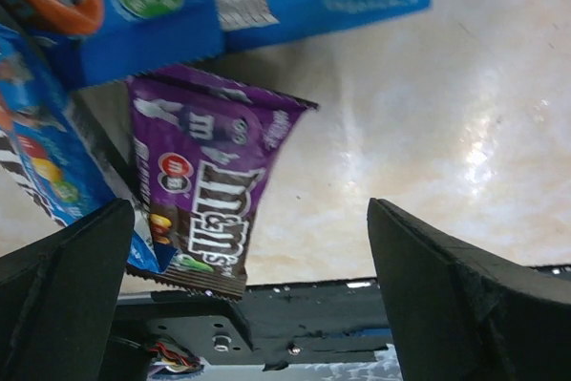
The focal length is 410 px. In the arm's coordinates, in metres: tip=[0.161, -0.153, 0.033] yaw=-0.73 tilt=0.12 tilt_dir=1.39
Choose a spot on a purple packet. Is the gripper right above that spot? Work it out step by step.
Purple packet: pixel (210, 180)
Going straight down, the gripper lands at: (250, 193)
Gap right in the image ≈ -0.014 m
Gap up in the image ≈ 0.008 m
Image right, in the arm's axes = (cos(yaw), sin(yaw)) = (cos(-0.73), sin(-0.73)) = (0.745, -0.667)
Image up, in the arm's axes = (-sin(yaw), cos(yaw)) = (0.667, 0.745)
Move = gap right * image right + gap up * image up = -0.014 * (0.745, -0.667) + 0.008 * (0.667, 0.745) = (-0.005, 0.015) m
Goal = tip + move = (0.161, -0.153) + (-0.005, 0.015) = (0.156, -0.138) m
Length of the move = sqrt((-0.005)^2 + 0.015^2) = 0.016 m
Lined up (within 0.02 m)? 0.016 < 0.02, so yes
